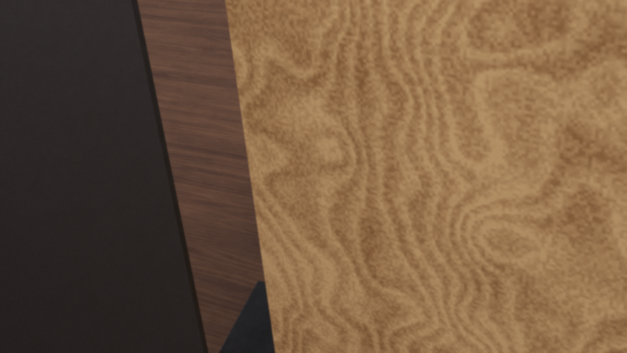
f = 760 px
For this photo, is the spot at pixel (488,121) or the spot at pixel (125,238) closer to the camera? -> The spot at pixel (488,121).
So how far away from us is the spot at pixel (82,199) in this picture? No need to be exact. -> Approx. 379 millimetres.
Is the spot at pixel (262,347) or the spot at pixel (244,258) the nearer one? -> The spot at pixel (262,347).
How far is the spot at pixel (262,347) from the spot at pixel (244,258)? No need to be exact. -> Approx. 162 millimetres.
